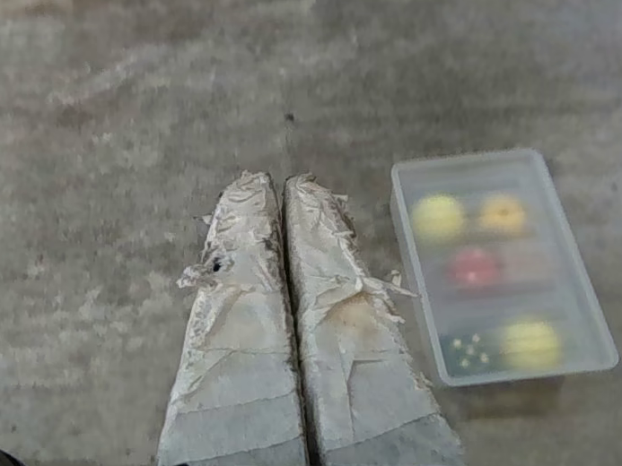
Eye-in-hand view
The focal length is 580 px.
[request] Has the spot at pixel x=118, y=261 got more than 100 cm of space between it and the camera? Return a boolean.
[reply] False
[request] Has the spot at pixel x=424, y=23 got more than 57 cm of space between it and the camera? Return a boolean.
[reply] True
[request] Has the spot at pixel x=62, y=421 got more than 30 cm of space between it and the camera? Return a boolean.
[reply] True
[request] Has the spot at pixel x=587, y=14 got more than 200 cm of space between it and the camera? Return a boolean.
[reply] False
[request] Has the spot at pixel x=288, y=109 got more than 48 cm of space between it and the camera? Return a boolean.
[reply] True
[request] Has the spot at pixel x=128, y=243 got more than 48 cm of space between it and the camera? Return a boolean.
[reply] True
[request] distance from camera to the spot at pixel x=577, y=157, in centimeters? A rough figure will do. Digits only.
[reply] 86
